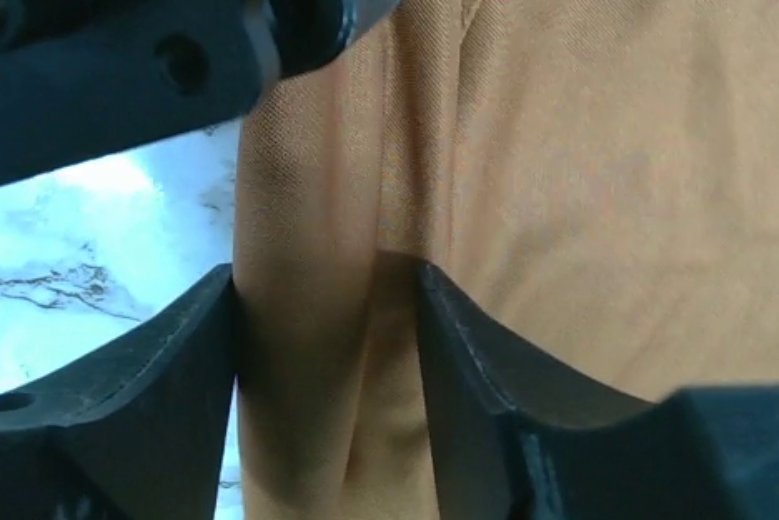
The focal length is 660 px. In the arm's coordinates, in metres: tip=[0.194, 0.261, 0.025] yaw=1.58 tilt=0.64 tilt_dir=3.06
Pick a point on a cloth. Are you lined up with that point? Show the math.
Cloth: at (610, 115)
Spot straight below the gripper: (327, 281)
Gap right in the image ≈ 0.069 m
Gap up in the image ≈ 0.034 m
Image right, in the arm's axes = (cos(yaw), sin(yaw)) = (cos(1.58), sin(1.58)) = (-0.009, 1.000)
Image up, in the arm's axes = (-sin(yaw), cos(yaw)) = (-1.000, -0.009)
Move = gap right · image right + gap up · image up = 0.069 · (-0.009, 1.000) + 0.034 · (-1.000, -0.009) = (-0.035, 0.069) m
Target = tip + move = (0.194, 0.261) + (-0.035, 0.069) = (0.159, 0.330) m
Distance to move = √((-0.035)² + 0.069²) = 0.077 m
Lined up (within 0.02 m)? 0.077 ≥ 0.02, so no
